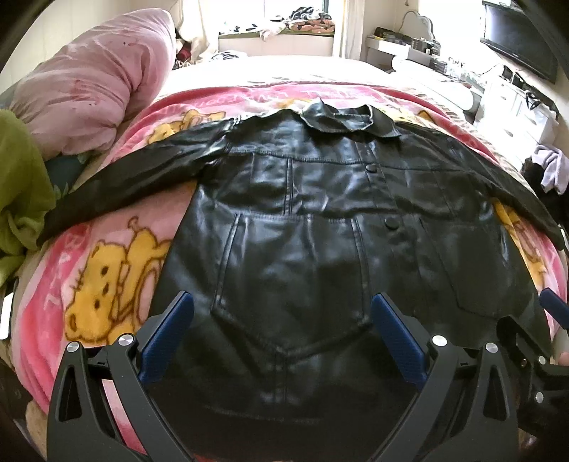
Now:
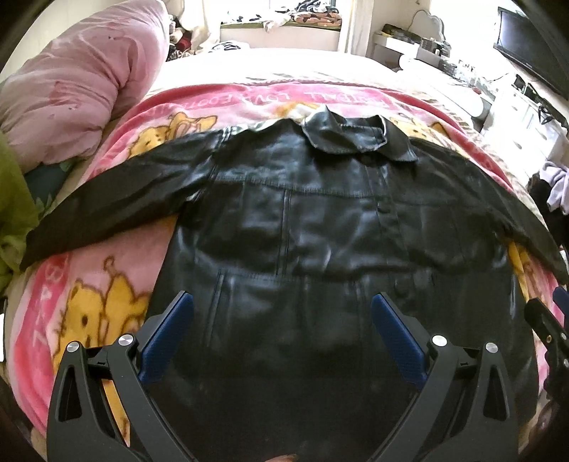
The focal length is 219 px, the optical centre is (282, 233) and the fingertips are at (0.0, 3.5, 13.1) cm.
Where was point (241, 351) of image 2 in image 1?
[255, 267]
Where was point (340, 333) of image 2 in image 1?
[341, 252]
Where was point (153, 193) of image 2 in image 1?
[175, 164]
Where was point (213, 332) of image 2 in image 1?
[231, 252]
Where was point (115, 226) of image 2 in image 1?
[139, 191]
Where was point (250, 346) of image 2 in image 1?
[263, 263]
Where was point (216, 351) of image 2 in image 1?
[233, 266]
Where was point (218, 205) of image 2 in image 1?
[233, 170]
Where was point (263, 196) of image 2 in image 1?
[270, 161]
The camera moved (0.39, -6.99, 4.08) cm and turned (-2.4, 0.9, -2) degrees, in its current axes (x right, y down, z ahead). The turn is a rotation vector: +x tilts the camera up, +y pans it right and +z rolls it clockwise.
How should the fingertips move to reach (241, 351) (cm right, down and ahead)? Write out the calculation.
In image 1: (255, 267)
Lens distortion: too large to triangulate
Estimated depth ≈ 14.8 cm
Right of the camera ≈ -3.2 cm
Down from the camera ≈ 9.0 cm
From the fingertips = (right, down, depth) − fingertips = (-3.2, 9.0, 14.8) − (0.0, 3.5, 13.1) = (-3.2, 5.5, 1.7) cm
Between the fingers? no
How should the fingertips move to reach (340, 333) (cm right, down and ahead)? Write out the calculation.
In image 1: (341, 252)
Lens distortion: too large to triangulate
Estimated depth ≈ 16.2 cm
Right of the camera ≈ 4.8 cm
Down from the camera ≈ 8.2 cm
From the fingertips = (right, down, depth) − fingertips = (4.8, 8.2, 16.2) − (0.0, 3.5, 13.1) = (4.8, 4.7, 3.1) cm
Between the fingers? no
